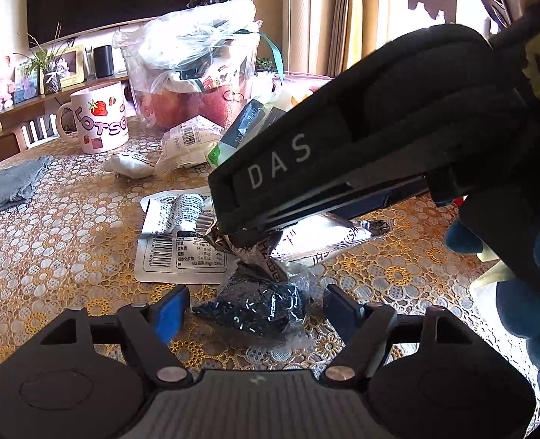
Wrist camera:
The range from the camera to the dark bead bag at pixel <259, 310> is 13.1 centimetres.
From where the picture was taken, point <265, 297> is about 13.3 centimetres away.
Of point <171, 67> and point <228, 202>, the lower depth value goes to point <228, 202>.
In this image, the depth of point <219, 101> is roughly 38.2 centimetres.
Point <171, 67> and the dark bead bag at pixel <259, 310> are 36.1 centimetres apart.
The estimated depth of point <206, 271> from the camera is 17.8 centimetres.
The image puts point <153, 17> at a depth of 135.4 centimetres.
